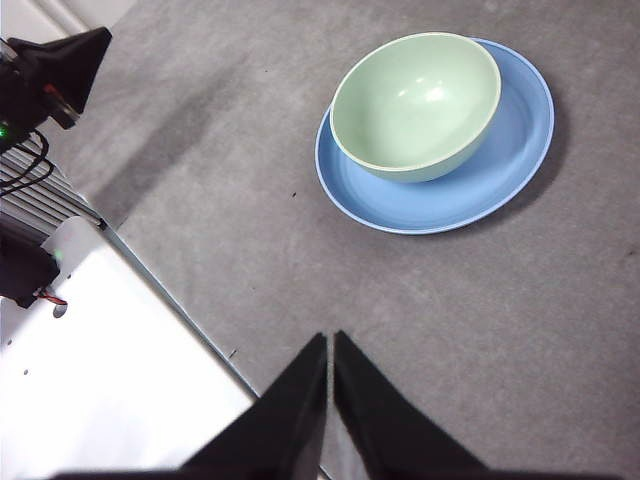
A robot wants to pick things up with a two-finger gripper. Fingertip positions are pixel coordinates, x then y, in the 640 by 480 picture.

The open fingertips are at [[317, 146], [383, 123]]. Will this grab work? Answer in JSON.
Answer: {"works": true}

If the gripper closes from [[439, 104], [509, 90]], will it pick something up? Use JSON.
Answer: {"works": true}

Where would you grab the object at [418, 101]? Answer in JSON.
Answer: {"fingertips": [[375, 209], [419, 159]]}

